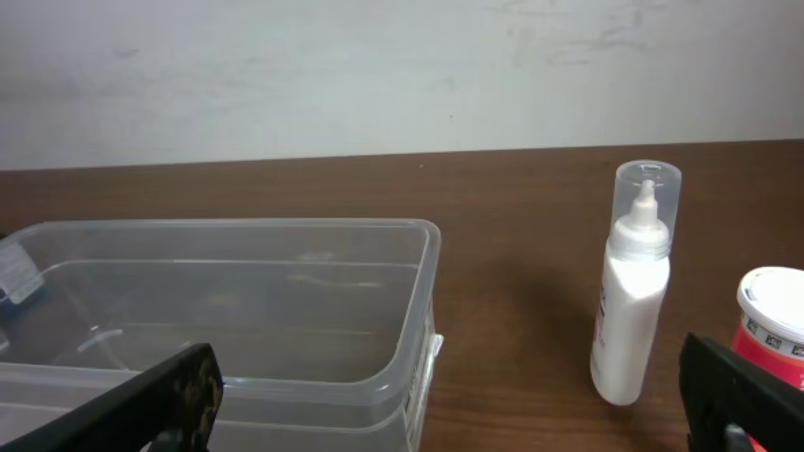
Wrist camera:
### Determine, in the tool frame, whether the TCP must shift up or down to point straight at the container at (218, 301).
down

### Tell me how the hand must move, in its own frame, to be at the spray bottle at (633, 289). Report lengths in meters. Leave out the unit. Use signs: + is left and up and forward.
[-0.100, -0.059, 0.112]

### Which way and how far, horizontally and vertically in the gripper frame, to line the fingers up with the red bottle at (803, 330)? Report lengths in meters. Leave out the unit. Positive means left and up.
[-0.147, -0.046]

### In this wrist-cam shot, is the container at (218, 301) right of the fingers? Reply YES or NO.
NO.

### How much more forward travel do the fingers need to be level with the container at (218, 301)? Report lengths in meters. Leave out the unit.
0.202

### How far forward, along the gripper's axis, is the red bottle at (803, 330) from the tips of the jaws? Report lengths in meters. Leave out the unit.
0.066

